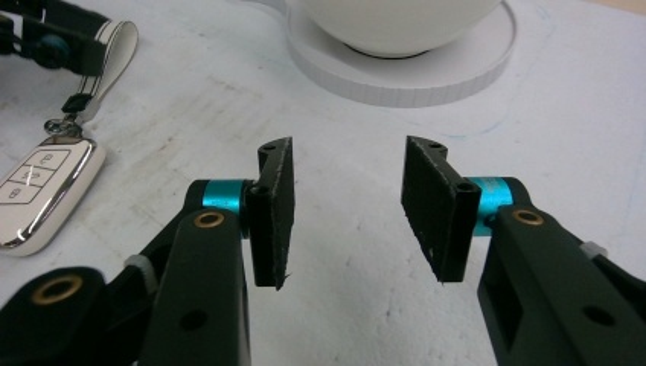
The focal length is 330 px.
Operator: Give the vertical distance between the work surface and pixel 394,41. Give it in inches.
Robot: Its height is 1.5 inches.
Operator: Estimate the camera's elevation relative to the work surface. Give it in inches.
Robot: It's 5.8 inches up.
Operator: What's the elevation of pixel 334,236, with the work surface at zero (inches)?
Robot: It's 0.0 inches up.
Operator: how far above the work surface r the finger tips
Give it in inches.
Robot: The tips are 2.0 inches up.
